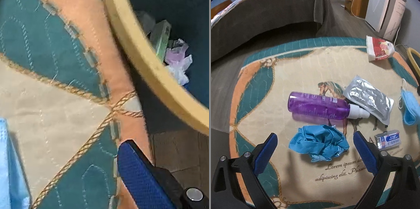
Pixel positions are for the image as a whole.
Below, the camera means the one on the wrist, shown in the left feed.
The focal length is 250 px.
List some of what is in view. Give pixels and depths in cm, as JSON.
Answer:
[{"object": "yellow-rimmed teal bin", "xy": [197, 25], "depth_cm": 38.0}]

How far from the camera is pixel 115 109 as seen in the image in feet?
0.62

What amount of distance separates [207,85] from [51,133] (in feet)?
0.95

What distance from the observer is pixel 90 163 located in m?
0.17

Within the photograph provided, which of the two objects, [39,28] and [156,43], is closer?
[39,28]

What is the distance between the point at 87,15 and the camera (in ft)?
0.66

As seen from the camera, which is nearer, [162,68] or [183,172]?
[162,68]

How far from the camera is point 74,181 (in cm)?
17.0

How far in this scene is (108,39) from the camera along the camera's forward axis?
0.20 meters

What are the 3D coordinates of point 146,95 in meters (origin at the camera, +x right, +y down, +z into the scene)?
(0.036, -0.007, 0.210)

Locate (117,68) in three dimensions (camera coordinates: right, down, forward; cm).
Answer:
(1.1, -2.9, 19.9)

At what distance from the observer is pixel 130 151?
0.11m

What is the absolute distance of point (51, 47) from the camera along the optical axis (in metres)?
0.18

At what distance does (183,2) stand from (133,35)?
0.25m

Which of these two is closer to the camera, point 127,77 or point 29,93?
point 29,93

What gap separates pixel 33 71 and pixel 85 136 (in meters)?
0.06

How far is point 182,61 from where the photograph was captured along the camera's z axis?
39.7 cm

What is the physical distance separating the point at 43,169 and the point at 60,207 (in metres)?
0.03
